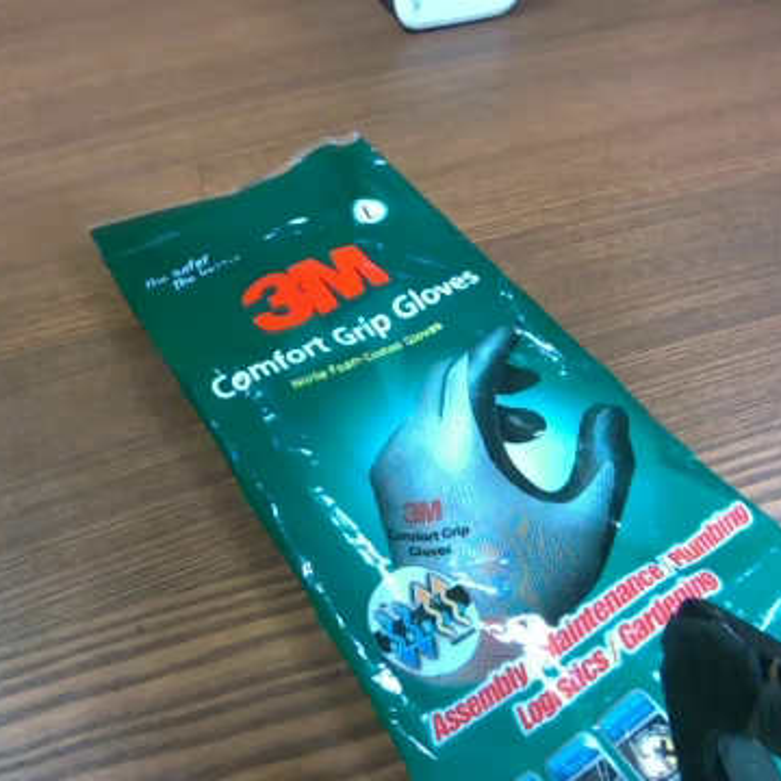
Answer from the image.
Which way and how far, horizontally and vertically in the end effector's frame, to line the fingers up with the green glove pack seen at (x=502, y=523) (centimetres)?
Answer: right 6.1 and down 5.9
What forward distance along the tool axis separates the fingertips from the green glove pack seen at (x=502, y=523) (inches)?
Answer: 4.1
